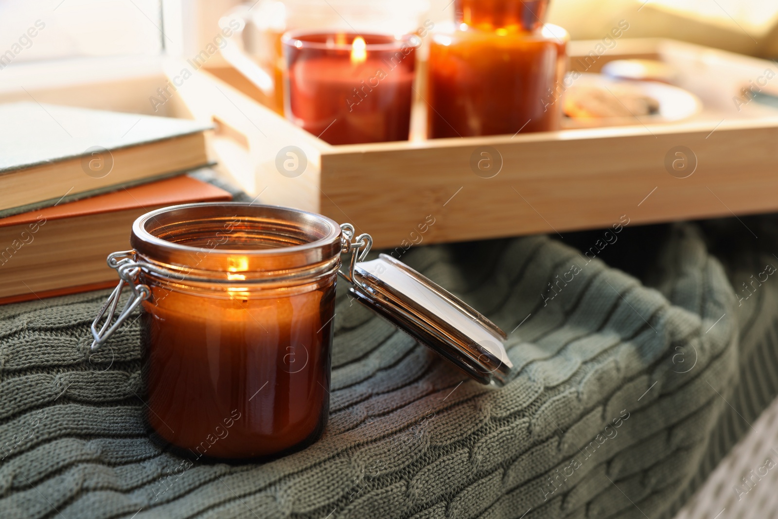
* **distance from camera to the metal wire clamp at column 113, row 299:** 17.7 inches.
* **the glass jar candle at column 266, row 321 end-to-end length:** 6.4 inches.
* **the glass jar candle at column 266, row 321 → the white plate at column 658, row 91 length:** 19.4 inches.
